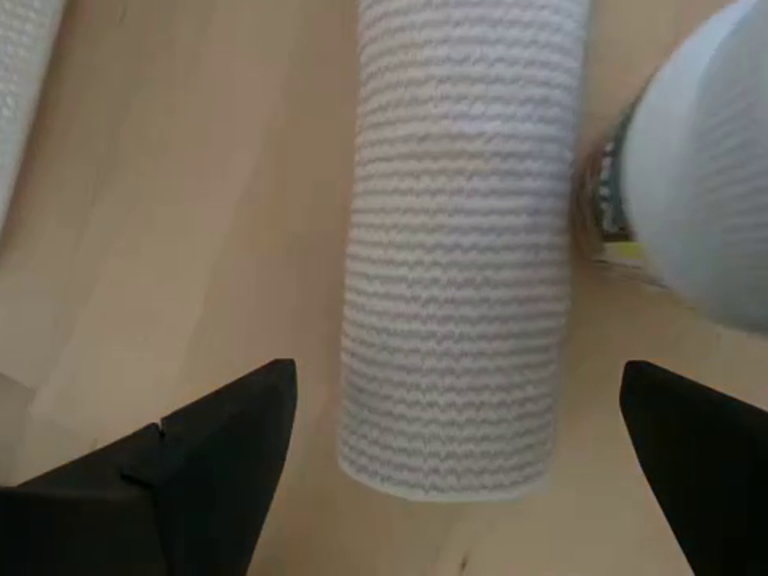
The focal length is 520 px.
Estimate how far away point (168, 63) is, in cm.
15.8
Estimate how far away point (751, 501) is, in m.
0.068
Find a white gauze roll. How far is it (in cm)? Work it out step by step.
Pixel: (458, 277)
Edge pixels: (349, 242), (567, 253)
Apparent size = sqrt((567 - 349)^2 + (253 - 242)^2) = 218 px
Real size ≈ 4.9 cm
Depth = focal length * real size / apparent size = 520 * 4.9 / 218 = 11.7 cm
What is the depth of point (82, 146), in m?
0.165
